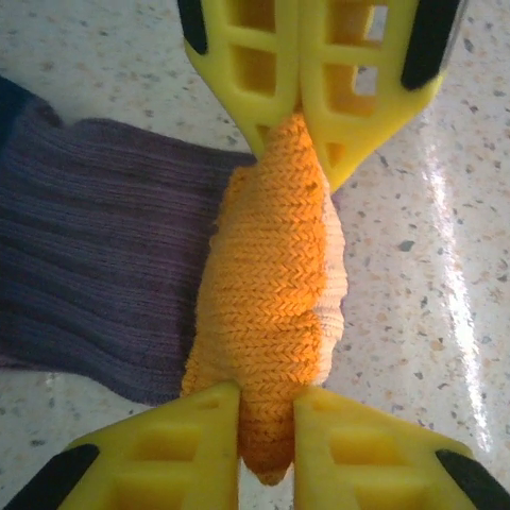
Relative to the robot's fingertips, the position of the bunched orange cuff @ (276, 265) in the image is higher.
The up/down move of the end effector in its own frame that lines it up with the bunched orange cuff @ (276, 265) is 3 cm up.
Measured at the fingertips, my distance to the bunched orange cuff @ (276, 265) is 3 cm.
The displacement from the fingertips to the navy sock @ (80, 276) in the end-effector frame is 5 cm to the left, 1 cm up and 4 cm forward.
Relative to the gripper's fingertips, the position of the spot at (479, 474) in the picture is lower.
